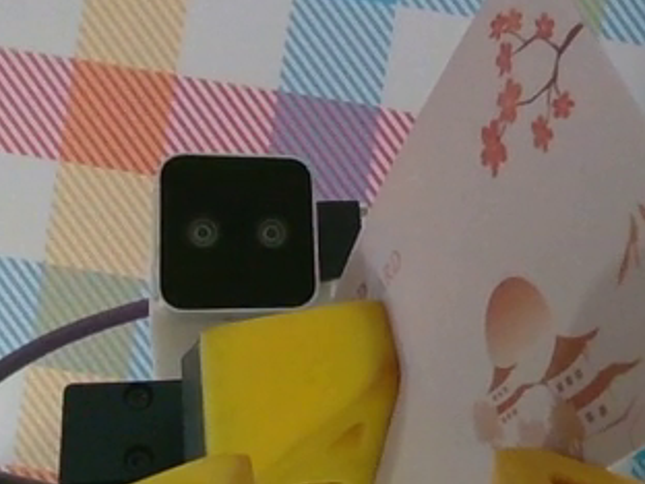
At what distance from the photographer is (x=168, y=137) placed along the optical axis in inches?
27.31

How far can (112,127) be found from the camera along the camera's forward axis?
2.279 ft

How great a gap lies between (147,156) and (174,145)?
25 millimetres

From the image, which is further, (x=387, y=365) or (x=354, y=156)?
(x=354, y=156)

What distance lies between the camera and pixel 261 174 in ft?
0.72

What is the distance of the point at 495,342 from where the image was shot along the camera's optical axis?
0.09 meters

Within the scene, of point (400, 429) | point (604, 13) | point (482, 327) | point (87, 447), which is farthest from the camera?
point (604, 13)

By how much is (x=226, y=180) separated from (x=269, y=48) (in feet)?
1.62

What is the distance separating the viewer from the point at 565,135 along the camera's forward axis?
0.267 feet

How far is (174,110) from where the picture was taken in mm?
692

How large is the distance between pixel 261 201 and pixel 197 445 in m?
0.09

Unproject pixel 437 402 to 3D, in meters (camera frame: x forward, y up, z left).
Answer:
(0.110, -0.021, -0.015)

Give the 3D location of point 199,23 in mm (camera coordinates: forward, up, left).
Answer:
(687, 186, 104)

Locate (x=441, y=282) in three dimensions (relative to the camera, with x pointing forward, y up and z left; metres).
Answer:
(0.108, -0.005, -0.016)

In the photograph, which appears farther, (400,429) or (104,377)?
(104,377)

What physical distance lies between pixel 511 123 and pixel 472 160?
10 millimetres

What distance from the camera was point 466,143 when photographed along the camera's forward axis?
0.10 meters

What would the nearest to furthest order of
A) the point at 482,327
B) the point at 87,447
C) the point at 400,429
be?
the point at 482,327
the point at 400,429
the point at 87,447

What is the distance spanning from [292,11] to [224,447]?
598mm

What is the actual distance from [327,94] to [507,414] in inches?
24.12

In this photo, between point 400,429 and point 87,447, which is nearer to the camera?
point 400,429

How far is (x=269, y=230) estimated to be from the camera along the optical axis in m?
0.22

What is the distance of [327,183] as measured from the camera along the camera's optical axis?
69.2 cm
